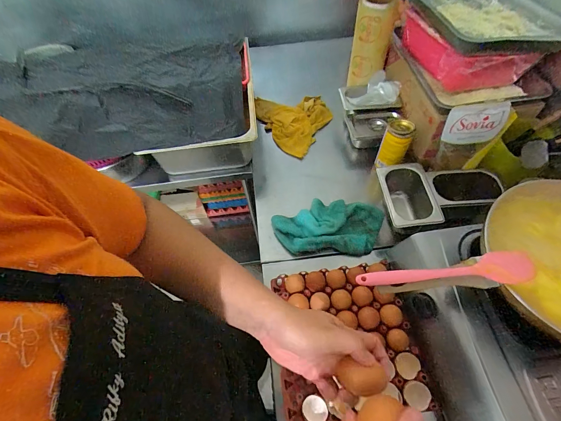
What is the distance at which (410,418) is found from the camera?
23.5 centimetres

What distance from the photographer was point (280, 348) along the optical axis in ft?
1.17

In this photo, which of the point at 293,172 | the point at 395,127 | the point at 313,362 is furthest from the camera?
the point at 293,172

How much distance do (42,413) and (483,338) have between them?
637 mm

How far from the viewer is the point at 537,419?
461mm

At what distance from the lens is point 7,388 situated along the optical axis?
0.506 feet

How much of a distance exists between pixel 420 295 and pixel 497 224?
20.3 cm

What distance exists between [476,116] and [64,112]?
3.621ft

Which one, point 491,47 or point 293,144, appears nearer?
point 491,47

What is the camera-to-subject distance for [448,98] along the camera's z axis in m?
0.76

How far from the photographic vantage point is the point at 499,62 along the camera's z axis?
0.66 m

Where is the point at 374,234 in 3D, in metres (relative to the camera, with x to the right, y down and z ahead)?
(0.238, 0.062, 0.749)

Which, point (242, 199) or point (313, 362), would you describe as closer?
point (313, 362)

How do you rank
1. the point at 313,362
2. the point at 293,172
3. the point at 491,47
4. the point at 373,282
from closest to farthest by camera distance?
the point at 313,362, the point at 373,282, the point at 491,47, the point at 293,172

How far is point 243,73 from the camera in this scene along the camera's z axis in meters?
0.96

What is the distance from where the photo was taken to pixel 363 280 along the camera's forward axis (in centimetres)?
44.5

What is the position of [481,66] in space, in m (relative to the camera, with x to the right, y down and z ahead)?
(0.451, -0.324, 0.662)

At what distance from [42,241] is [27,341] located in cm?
7.2

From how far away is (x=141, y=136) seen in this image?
803 millimetres

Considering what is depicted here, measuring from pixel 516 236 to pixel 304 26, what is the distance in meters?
1.08

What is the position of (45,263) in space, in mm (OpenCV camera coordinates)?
(-163, 37, 205)

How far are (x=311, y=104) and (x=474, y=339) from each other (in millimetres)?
757

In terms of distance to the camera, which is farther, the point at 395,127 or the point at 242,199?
the point at 242,199
